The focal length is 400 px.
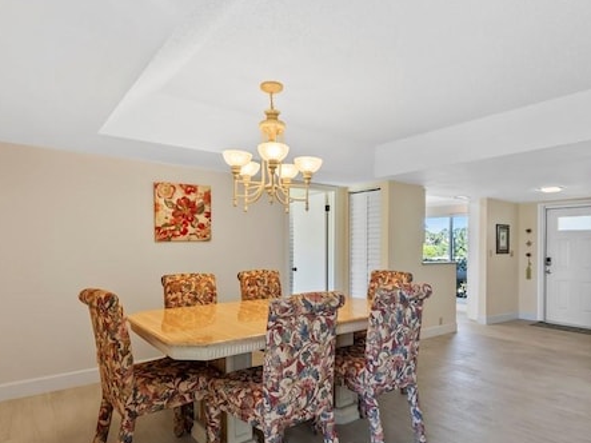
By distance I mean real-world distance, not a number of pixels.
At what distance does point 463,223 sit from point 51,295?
22.7ft

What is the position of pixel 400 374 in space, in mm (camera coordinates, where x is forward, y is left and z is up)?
(2341, -628, -914)

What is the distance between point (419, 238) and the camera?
210 inches

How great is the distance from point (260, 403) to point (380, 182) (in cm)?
359

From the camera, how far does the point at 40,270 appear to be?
3345mm

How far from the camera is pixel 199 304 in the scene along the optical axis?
10.6ft

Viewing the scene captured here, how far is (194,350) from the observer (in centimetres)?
190

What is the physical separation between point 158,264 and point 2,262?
1.26 meters

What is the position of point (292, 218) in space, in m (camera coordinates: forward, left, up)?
(5.79, 0.04, 0.04)

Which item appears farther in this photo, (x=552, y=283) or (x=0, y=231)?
(x=552, y=283)

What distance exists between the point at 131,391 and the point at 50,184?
2.27 m

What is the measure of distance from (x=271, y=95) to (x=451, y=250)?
612cm

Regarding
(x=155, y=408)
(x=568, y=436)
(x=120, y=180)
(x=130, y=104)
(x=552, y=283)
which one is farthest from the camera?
(x=552, y=283)

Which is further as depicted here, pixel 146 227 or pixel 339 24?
pixel 146 227

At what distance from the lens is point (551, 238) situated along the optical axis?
21.6 feet

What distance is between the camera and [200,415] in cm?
249

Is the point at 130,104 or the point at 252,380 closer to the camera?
the point at 252,380

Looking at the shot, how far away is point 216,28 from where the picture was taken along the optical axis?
2136mm

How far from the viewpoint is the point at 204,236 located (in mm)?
4222

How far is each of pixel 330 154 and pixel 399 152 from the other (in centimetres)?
80

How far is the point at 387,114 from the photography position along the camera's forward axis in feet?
11.5

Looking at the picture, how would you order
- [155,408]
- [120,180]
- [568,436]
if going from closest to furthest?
[155,408], [568,436], [120,180]

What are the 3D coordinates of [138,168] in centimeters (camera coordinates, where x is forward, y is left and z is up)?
(385, 151, 50)
